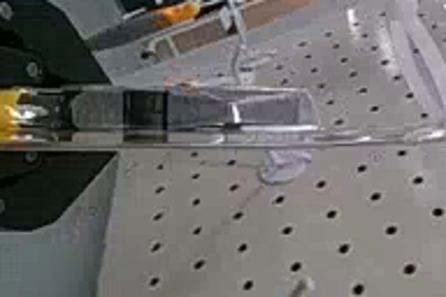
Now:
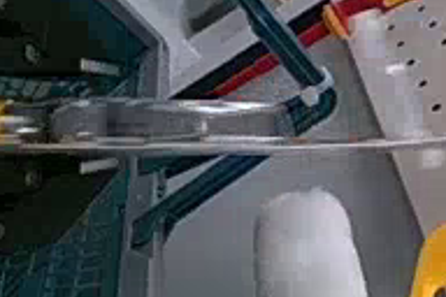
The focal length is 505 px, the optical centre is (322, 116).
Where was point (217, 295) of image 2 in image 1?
out of view
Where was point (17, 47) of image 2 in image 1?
on the gripper
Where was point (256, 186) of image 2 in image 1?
out of view
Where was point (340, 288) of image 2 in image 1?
out of view
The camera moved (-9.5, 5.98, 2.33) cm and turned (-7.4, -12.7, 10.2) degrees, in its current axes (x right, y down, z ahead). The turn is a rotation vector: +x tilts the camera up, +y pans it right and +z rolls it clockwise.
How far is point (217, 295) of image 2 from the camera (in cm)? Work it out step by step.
Match in image 1: out of view, so can't triangulate
Estimated depth ~ 36.9 cm
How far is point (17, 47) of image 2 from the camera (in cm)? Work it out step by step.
Match in image 1: it moves with the camera, so can't triangulate
Estimated depth ~ 10.3 cm
